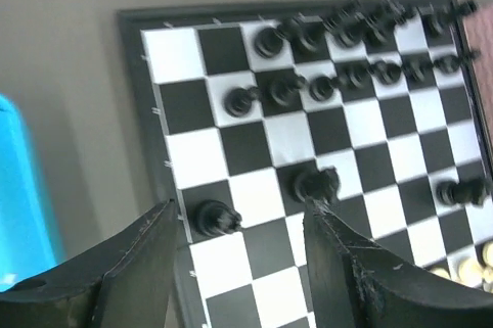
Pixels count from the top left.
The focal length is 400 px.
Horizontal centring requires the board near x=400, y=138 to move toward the left.
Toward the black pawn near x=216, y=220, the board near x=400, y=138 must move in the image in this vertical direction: down.
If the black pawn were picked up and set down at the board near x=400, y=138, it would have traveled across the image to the right.
